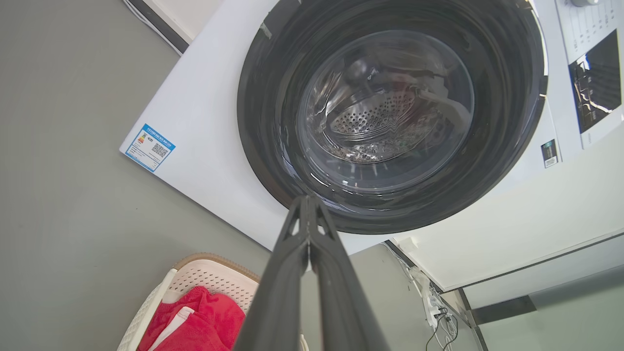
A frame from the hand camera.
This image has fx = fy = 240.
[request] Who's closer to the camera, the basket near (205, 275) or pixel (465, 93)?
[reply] pixel (465, 93)
